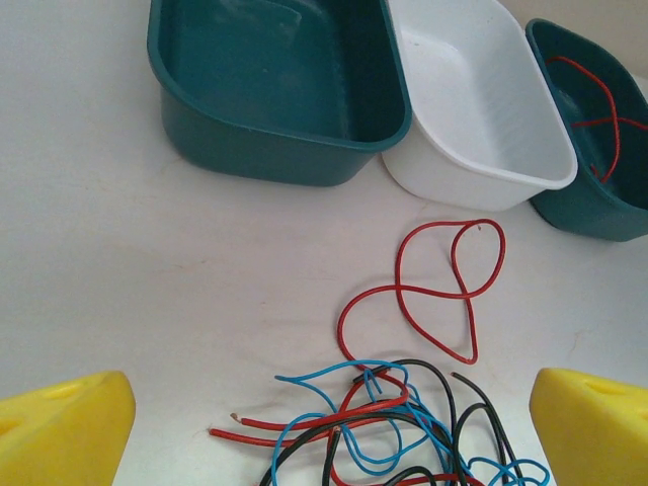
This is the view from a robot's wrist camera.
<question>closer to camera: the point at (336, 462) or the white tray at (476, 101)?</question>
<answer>the point at (336, 462)</answer>
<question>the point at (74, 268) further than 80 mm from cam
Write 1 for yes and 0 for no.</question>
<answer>1</answer>
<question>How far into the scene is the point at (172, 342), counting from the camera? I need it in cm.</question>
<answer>20.8 cm</answer>
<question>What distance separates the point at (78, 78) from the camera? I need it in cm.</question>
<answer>25.5 cm</answer>
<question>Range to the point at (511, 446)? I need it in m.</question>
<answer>0.259 m</answer>
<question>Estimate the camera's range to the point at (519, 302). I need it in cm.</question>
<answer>31.9 cm</answer>
